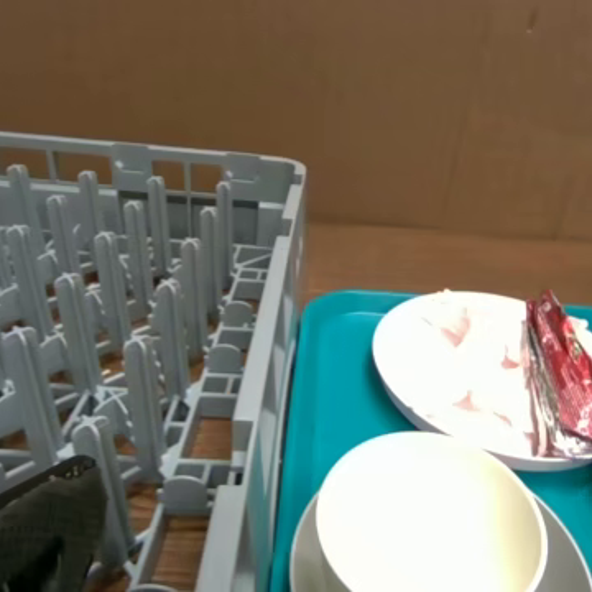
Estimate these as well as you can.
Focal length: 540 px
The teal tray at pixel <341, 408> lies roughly 25.8 cm from the fingertips.
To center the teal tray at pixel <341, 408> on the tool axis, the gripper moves 1.4 cm to the left and 14.7 cm down.
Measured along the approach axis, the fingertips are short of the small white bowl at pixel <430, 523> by 5.9 cm.
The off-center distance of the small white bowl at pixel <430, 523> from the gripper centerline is 2.3 cm to the right.
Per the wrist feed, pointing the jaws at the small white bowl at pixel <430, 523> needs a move down.
